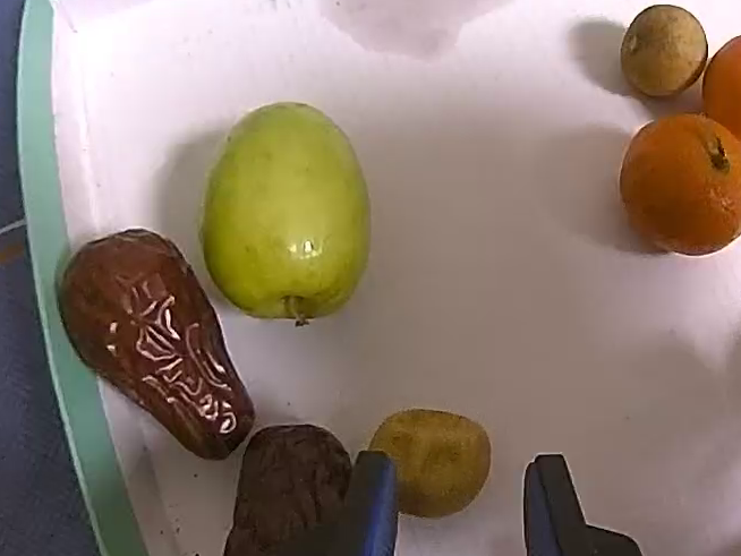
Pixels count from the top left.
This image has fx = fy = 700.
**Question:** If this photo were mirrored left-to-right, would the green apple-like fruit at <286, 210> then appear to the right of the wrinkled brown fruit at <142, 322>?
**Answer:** No.

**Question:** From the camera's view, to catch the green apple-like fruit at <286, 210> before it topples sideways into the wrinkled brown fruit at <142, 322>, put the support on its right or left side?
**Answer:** Left.

